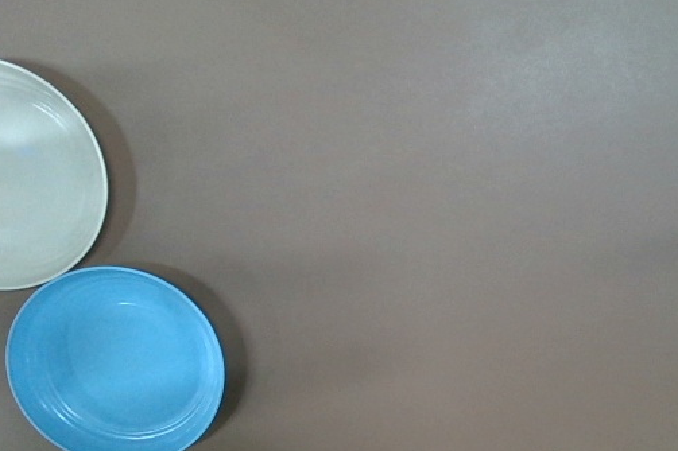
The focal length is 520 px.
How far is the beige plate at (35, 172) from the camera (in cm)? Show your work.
Physical size ~ 17.6 cm
Edges: (45, 81), (45, 282)
Size in pixels = 282 - 81 = 201 px
Distance = focal length * physical size / size in pixels = 520 * 17.6 / 201 = 45.5 cm
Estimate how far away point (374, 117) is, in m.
0.475
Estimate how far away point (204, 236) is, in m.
0.488
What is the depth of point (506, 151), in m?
0.487
